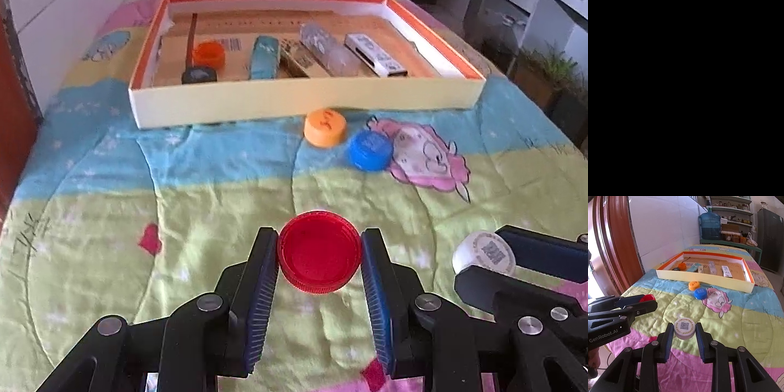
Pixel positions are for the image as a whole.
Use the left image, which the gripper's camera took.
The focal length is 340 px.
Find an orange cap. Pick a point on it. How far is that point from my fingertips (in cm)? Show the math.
Where the fingertips would meet: at (321, 237), depth ≈ 13.1 cm
Orange cap: at (327, 127), depth ≈ 23.4 cm
Ahead = object depth - fingertip depth = 23.4 - 13.1 = 10.3 cm
Right of the fingertips ≈ 0.4 cm
Down from the fingertips ≈ -5.0 cm
Distance = √(ahead² + right² + down²) = √(10.3² + 0.4² + (-5.0)²) = 11.5 cm
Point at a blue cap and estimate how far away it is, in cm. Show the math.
Location: (369, 150)
Opposite edges: (348, 142), (390, 160)
Size in the image = √((390 - 348)² + (160 - 142)²) = 46 px
Physical size ≈ 3.1 cm
Distance from the camera = focal length × physical size / size in the image = 340 × 3.1 / 46 = 22.9 cm
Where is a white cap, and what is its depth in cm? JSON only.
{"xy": [483, 253], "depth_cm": 13.4}
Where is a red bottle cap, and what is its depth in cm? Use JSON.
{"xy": [320, 258], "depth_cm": 11.5}
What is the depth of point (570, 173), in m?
0.26
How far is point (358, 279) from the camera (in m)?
0.16
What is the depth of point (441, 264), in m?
0.18
